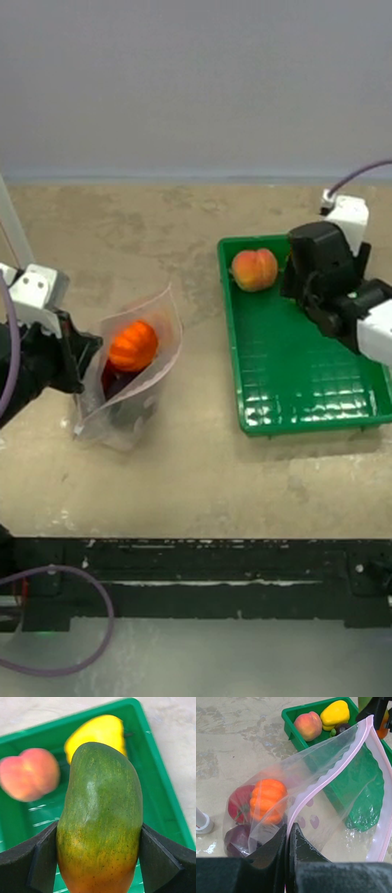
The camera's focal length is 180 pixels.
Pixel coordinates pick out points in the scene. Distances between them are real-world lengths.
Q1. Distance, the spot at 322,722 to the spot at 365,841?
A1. about 35.4 cm

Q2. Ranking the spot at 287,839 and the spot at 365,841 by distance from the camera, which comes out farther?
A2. the spot at 365,841

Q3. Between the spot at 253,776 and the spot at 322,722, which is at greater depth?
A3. the spot at 322,722

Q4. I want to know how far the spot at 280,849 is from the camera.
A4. about 8.9 cm

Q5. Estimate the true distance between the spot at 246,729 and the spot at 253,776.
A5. about 15.2 cm

